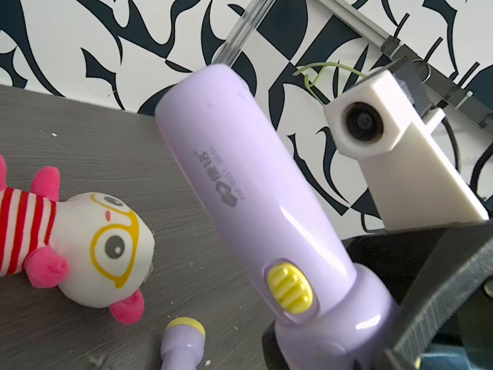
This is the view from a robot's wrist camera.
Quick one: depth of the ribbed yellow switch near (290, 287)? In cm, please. Approximately 11.0 cm
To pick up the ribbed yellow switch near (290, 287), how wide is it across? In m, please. Approximately 0.012 m
